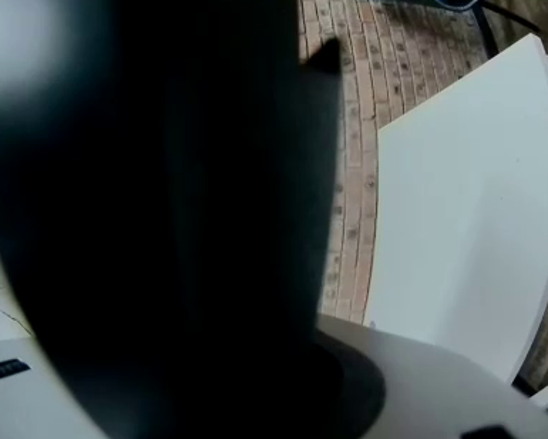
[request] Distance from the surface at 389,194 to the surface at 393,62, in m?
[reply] around 0.645 m
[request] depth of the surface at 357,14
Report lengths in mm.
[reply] around 831 mm
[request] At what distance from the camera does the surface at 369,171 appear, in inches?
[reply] around 36.1 in
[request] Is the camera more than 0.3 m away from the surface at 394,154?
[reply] yep
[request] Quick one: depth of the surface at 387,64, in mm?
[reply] around 859 mm
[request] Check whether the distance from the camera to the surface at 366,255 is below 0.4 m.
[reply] nope
